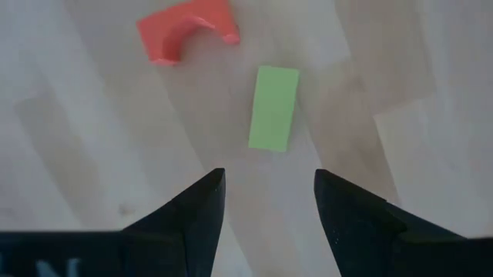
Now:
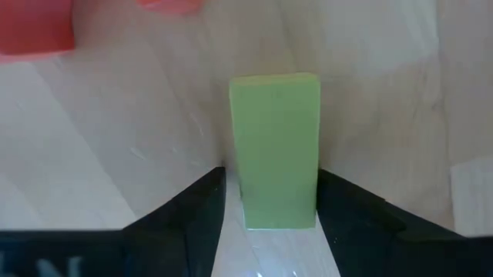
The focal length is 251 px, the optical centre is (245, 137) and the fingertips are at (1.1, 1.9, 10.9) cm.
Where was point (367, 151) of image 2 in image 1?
[324, 110]
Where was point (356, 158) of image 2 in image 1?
[318, 114]
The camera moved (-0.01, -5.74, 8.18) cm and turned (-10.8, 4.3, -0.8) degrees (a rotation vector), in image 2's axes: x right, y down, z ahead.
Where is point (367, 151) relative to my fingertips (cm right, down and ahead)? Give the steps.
Same point in image 1: (324, 110)
Lens distortion: small
Corrected for the turn = (324, 110) rotated by (10.8, -4.3, 0.8) degrees = (307, 63)
Disparity in y = 63 - 151 = -88 px
Pixels from centre = 63 - 137 = -74 px
Depth = (focal length · move down - pixels from centre · move ahead) / disparity = (251 · (-5.74) - (-74) · 8.18) / (-88) = (-1440.74 - (-605.32)) / (-88) = -835.42 / (-88) = 9.5 cm
Right of the camera = (x - centre x) · depth / focal length = (367 - 245) · 9.5 / 251 = 4.6 cm
Down from the camera = (y - centre y) · depth / focal length = (151 - 137) · 9.5 / 251 = 0.5 cm
Offset = (right, down, depth) - fingertips = (4.6, 0.5, 9.5) - (1.1, 1.9, 10.9) = (3.5, -1.4, -1.4) cm
Is that point where the fingertips would close? maybe
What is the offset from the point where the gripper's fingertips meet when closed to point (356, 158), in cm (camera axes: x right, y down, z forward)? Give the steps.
Same point in image 1: (318, 114)
Lens distortion: small
Corrected for the turn = (318, 114) rotated by (10.8, -4.3, 0.8) degrees = (301, 67)
Disparity in y = 67 - 158 = -91 px
Pixels from centre = 67 - 137 = -70 px
Depth = (focal length · move down - pixels from centre · move ahead) / disparity = (251 · (-5.74) - (-70) · 8.18) / (-91) = (-1440.74 - (-572.6)) / (-91) = -868.14 / (-91) = 9.5 cm
Right of the camera = (x - centre x) · depth / focal length = (356 - 245) · 9.5 / 251 = 4.2 cm
Down from the camera = (y - centre y) · depth / focal length = (158 - 137) · 9.5 / 251 = 0.8 cm
Offset = (right, down, depth) - fingertips = (4.2, 0.8, 9.5) - (1.1, 1.9, 10.9) = (3.1, -1.1, -1.4) cm
Is that point where the fingertips would close? maybe
